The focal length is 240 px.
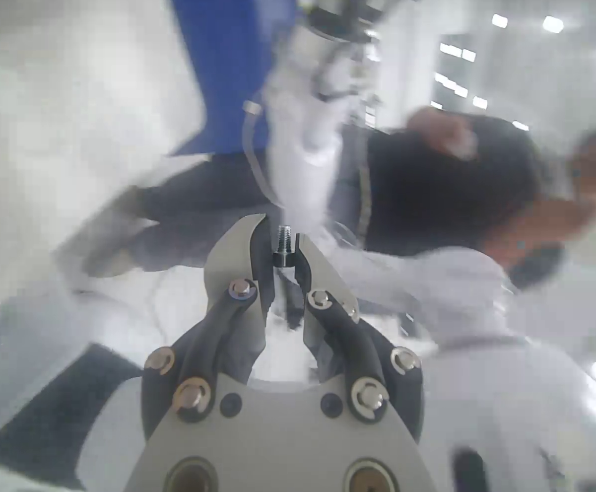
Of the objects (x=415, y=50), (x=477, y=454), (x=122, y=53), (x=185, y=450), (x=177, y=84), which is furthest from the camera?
(x=415, y=50)

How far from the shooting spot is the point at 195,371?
0.209 feet

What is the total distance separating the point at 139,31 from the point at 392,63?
6.571 meters

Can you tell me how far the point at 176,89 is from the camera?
410 millimetres

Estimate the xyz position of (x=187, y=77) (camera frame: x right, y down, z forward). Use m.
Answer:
(-0.216, -0.330, 0.434)

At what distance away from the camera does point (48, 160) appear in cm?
22.3

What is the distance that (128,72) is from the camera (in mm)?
310

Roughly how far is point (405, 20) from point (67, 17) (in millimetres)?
6914

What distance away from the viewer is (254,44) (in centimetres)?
42.2

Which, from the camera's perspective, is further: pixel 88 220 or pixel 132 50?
pixel 132 50

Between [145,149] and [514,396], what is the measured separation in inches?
20.53

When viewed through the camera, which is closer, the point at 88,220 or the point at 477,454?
the point at 477,454

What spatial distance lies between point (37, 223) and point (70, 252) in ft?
0.150

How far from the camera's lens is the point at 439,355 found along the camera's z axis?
0.261m

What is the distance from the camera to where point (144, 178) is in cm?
34.8

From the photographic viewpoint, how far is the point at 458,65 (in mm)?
4932

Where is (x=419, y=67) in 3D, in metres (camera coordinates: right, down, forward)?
(2.711, -3.983, 5.141)
